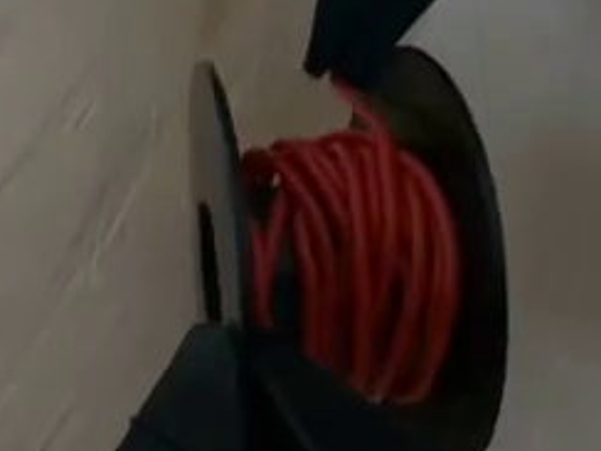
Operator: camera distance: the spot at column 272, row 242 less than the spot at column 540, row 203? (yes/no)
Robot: Yes
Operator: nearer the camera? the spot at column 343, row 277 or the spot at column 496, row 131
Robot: spot at column 343, row 277
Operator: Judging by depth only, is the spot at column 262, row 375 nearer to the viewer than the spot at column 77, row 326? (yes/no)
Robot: Yes
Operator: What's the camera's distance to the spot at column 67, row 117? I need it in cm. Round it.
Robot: 18
